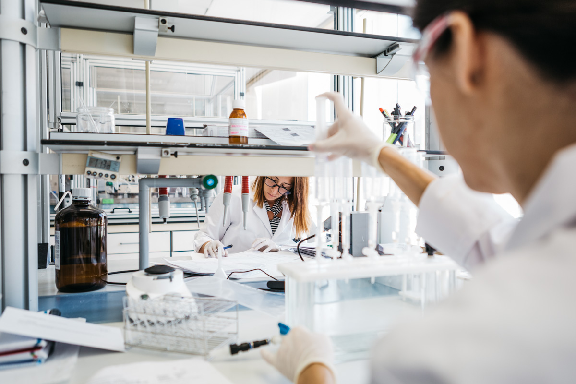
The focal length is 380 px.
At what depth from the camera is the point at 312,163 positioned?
1278 mm

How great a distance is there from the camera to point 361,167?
49.1 inches

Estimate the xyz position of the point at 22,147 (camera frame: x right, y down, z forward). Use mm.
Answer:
(-727, -122, 1034)

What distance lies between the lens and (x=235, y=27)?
3.49 ft

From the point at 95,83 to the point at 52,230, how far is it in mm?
1310

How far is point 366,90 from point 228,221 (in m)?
1.51

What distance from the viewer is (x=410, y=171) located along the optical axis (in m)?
0.95

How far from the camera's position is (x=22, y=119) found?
104cm

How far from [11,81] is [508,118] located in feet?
3.81

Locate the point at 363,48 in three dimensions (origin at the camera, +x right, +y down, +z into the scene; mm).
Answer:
(247, -470, 1232)

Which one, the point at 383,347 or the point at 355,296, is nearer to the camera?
the point at 383,347

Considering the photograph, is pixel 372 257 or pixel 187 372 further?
pixel 372 257

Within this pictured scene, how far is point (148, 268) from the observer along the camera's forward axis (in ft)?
3.33

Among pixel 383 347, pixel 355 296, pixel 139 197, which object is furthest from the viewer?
pixel 139 197

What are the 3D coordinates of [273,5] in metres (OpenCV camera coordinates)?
(-0.16, -2.02, 4.08)

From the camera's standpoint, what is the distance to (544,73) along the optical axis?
1.27ft

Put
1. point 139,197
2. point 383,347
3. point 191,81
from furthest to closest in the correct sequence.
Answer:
point 191,81 → point 139,197 → point 383,347

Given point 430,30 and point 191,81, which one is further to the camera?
point 191,81

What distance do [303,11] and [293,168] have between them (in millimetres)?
3460

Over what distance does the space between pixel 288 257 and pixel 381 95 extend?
2.15m

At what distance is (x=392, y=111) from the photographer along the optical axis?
4.50ft

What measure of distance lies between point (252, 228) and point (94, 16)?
157cm

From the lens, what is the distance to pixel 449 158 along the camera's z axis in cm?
143
